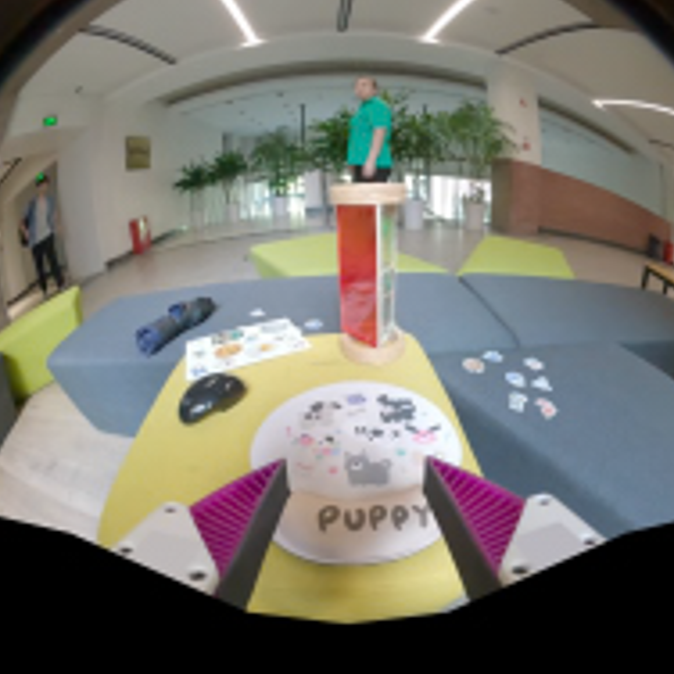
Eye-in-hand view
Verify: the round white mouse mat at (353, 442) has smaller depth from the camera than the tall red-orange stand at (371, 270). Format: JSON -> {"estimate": true}
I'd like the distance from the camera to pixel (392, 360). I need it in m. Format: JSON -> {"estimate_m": 0.456}
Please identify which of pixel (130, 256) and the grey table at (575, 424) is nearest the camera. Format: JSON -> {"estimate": "grey table at (575, 424)"}
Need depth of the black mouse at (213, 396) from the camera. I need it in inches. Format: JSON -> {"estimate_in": 14.7}
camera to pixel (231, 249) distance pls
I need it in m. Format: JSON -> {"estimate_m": 3.762}
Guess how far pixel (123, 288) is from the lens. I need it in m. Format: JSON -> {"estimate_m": 2.842}
